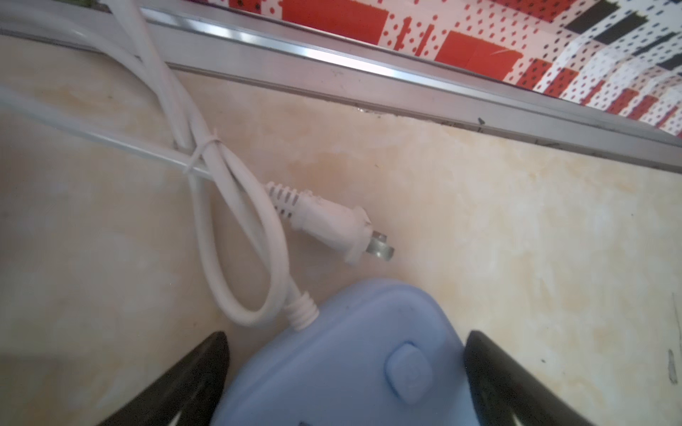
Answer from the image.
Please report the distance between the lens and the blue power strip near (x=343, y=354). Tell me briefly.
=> 0.079 metres, roughly.
